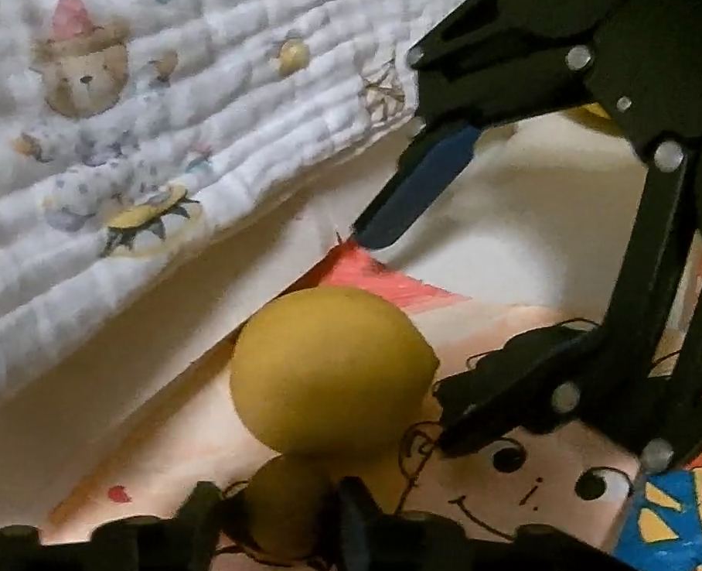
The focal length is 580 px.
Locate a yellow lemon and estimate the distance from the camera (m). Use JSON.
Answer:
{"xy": [334, 369], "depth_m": 0.155}

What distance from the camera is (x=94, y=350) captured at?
0.479 feet

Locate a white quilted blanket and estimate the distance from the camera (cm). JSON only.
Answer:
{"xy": [1, 90], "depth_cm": 10.7}

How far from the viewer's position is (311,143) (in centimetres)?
19.6

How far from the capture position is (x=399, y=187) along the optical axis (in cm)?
19.5

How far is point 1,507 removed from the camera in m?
0.126

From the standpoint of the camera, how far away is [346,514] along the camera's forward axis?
5.04 inches

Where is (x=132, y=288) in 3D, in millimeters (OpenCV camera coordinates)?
(-54, 0, 134)

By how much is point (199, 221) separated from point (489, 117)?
9.3cm

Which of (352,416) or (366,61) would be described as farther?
(366,61)

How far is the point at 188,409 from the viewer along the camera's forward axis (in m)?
0.197

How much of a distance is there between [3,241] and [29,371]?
0.029 m

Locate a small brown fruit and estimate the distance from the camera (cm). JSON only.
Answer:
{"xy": [284, 507], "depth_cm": 14.6}

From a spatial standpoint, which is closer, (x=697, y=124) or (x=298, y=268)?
(x=697, y=124)

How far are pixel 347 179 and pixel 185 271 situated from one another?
0.294 feet

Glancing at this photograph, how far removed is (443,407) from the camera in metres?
0.192

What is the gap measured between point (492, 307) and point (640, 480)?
102mm

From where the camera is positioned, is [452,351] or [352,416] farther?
[452,351]

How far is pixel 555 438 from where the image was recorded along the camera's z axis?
0.168 metres

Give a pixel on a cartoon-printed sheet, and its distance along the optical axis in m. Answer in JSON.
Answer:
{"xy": [541, 484], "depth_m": 0.155}

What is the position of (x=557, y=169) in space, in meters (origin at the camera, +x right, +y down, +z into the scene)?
(0.124, -0.071, 0.323)
